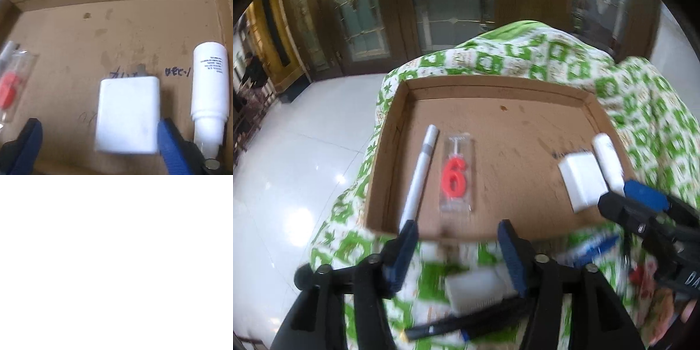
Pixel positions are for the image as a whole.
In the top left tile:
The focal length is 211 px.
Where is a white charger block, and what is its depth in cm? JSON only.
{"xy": [129, 114], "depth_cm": 14.4}
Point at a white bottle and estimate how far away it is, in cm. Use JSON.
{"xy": [211, 90], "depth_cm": 13.1}
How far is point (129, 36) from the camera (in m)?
0.212
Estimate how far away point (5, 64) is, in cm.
24.9
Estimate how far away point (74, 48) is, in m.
0.227
